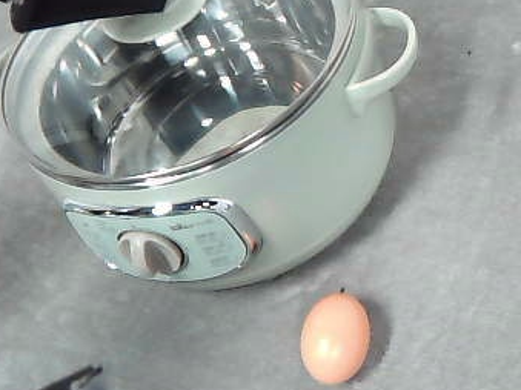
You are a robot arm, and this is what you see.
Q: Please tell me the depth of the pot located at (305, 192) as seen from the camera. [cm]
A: Maybe 41.5 centimeters.
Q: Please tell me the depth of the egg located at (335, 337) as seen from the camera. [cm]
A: Maybe 41.3 centimeters.
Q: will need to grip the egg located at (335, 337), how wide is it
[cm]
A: roughly 4.3 centimeters
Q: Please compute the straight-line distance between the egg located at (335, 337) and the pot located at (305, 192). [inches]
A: That's roughly 3.5 inches.
